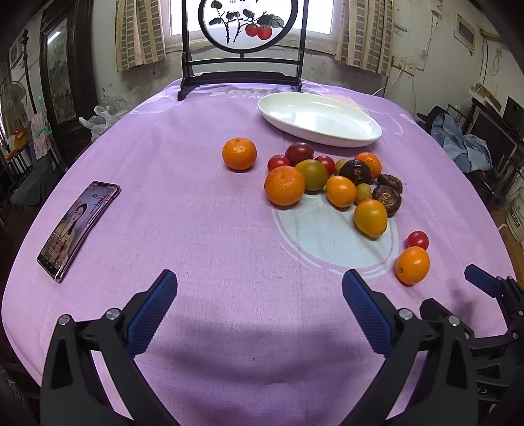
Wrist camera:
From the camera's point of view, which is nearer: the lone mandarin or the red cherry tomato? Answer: The red cherry tomato.
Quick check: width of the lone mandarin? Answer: Roughly 0.045 metres.
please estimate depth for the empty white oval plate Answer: Roughly 0.276 metres.
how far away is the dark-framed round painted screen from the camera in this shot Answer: Roughly 0.432 metres.
